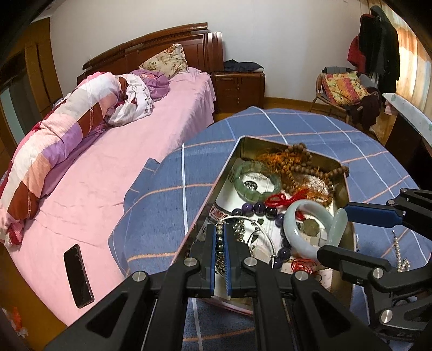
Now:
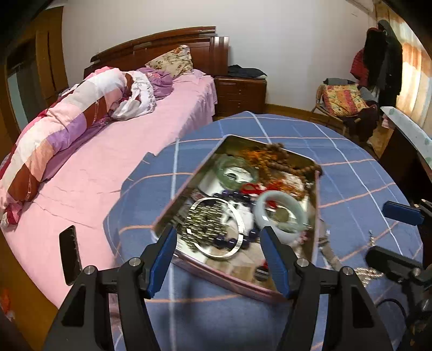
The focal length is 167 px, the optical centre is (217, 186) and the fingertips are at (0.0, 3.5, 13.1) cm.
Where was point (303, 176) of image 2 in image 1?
[328, 179]
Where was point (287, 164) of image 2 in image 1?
[311, 166]
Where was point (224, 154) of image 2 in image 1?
[239, 158]
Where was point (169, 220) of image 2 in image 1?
[188, 248]
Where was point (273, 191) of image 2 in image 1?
[301, 201]
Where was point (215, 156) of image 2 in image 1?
[230, 163]
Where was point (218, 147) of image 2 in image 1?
[233, 151]
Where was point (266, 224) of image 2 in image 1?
[297, 241]
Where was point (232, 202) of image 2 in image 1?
[256, 218]
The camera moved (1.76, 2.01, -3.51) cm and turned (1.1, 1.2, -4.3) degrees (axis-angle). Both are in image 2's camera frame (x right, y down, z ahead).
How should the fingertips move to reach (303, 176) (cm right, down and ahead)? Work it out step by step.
Match in image 1: (328, 179)
Lens distortion: too large to triangulate
Estimated depth ≈ 24.0 cm
Right of the camera ≈ 13.7 cm
Down from the camera ≈ -1.5 cm
Offset = (right, down, depth) − fingertips = (13.7, -1.5, 24.0) − (0.0, 3.5, 13.1) = (13.7, -5.0, 10.9) cm
Between the fingers? no
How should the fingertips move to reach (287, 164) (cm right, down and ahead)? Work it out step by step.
Match in image 1: (311, 166)
Lens distortion: too large to triangulate
Estimated depth ≈ 23.4 cm
Right of the camera ≈ 10.5 cm
Down from the camera ≈ -3.4 cm
Offset = (right, down, depth) − fingertips = (10.5, -3.4, 23.4) − (0.0, 3.5, 13.1) = (10.5, -6.9, 10.3) cm
Between the fingers? no
